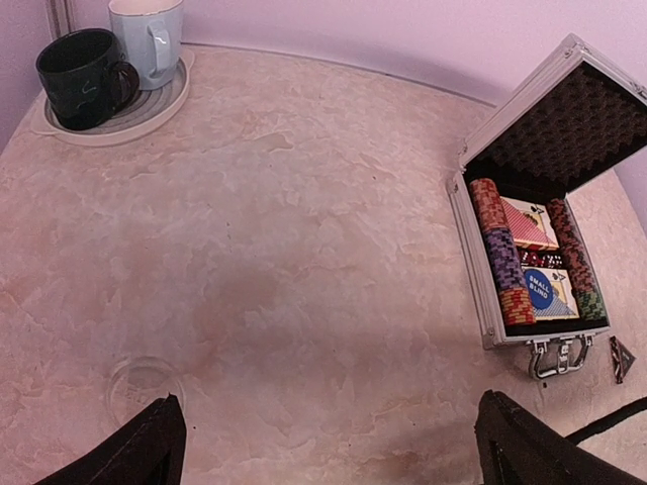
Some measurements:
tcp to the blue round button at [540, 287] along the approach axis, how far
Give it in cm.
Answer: 22.5
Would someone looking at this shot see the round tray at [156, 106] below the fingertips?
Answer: no
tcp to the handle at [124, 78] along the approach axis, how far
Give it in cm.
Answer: 26.7
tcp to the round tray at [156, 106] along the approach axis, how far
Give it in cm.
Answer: 32.8
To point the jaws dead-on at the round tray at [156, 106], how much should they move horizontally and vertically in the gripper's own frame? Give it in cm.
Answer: 19.2 to the left / 7.1 up
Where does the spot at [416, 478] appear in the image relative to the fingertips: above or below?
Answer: below
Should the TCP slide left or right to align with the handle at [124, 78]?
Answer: left
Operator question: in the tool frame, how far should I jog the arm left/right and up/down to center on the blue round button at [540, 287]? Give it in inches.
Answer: 9.4 to the right / 4.3 down
